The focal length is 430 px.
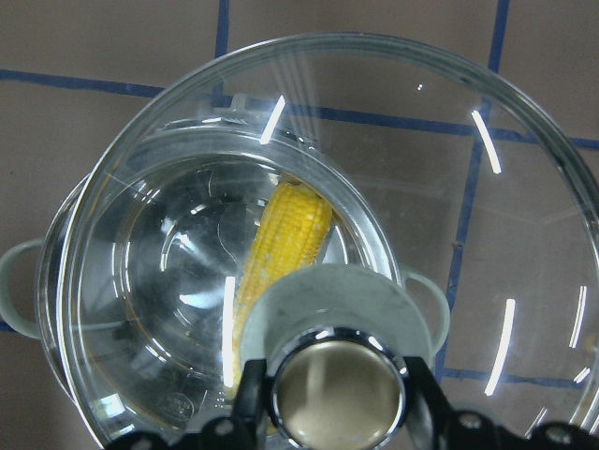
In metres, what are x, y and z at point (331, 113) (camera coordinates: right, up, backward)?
(0.024, 0.098, -0.392)

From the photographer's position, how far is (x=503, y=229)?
0.412 m

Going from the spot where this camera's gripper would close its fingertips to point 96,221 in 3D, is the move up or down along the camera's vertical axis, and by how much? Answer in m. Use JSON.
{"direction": "up", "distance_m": 0.060}

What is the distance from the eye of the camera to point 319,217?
1.037 ft

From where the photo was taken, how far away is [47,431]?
0.444 meters

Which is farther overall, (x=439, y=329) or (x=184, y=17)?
(x=184, y=17)

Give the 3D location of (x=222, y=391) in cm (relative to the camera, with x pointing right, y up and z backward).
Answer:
(-5.7, -11.6, -29.6)

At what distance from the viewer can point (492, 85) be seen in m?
0.180

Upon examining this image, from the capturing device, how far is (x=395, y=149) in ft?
1.306

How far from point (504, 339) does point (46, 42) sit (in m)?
0.511

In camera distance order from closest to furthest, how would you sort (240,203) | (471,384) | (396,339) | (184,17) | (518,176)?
(396,339) → (240,203) → (184,17) → (518,176) → (471,384)

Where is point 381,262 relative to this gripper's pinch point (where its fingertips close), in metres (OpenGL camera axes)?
(0.038, 0.034, -0.116)

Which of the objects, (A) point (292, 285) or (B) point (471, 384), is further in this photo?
(B) point (471, 384)

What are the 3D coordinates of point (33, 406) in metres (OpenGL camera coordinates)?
(-0.278, -0.189, -0.439)

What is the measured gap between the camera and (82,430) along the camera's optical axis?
445mm

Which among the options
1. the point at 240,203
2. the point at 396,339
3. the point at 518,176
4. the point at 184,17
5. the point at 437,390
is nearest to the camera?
the point at 437,390

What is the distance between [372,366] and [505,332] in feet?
1.159

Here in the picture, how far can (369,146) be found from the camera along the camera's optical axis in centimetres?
39.7

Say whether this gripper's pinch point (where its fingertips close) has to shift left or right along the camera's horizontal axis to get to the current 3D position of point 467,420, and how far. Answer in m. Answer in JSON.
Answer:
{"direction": "right", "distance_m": 0.031}

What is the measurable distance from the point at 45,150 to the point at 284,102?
0.224 metres

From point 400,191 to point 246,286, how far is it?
0.175 meters

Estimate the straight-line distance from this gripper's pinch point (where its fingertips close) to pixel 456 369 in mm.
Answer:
323

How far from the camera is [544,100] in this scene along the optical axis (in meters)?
0.392

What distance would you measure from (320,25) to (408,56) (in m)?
0.226

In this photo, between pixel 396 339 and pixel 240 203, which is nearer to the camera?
pixel 396 339

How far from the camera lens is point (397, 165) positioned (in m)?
0.401

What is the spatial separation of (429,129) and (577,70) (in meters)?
0.142
